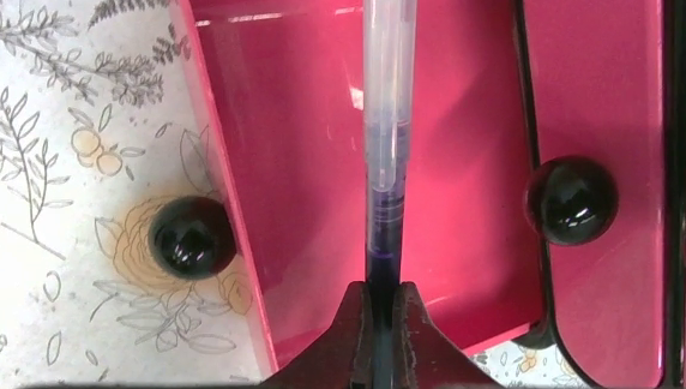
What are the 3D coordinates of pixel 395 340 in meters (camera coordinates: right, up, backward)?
(0.010, -0.027, -0.096)

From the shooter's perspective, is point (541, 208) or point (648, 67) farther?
point (541, 208)

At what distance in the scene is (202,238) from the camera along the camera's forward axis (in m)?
0.180

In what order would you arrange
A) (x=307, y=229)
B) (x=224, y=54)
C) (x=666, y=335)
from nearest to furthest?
(x=666, y=335) → (x=224, y=54) → (x=307, y=229)

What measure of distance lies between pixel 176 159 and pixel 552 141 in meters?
0.141

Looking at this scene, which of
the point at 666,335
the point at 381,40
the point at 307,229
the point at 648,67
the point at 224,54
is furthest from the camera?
the point at 307,229

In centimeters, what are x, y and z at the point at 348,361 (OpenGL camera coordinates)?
(0.1, -2.8, -8.5)

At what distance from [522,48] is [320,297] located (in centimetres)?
13.3

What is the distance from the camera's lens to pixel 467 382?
0.075m

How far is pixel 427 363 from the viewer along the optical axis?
0.272 feet

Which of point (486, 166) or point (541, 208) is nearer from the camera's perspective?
point (541, 208)

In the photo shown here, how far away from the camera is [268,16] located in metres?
0.200

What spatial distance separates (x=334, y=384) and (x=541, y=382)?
30.2 cm

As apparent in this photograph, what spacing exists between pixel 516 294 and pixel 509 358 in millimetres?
70

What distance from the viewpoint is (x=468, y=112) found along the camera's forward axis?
0.240 m

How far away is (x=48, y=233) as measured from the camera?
192 millimetres

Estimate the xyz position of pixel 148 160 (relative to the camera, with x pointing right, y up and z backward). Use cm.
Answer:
(-7.2, 1.2, -20.2)

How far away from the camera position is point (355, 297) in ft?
0.411

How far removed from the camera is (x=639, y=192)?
0.156 meters

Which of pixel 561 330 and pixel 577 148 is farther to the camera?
pixel 561 330

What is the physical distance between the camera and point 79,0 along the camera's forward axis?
184 mm

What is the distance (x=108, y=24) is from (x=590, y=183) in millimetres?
170

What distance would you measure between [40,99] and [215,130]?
0.068 m
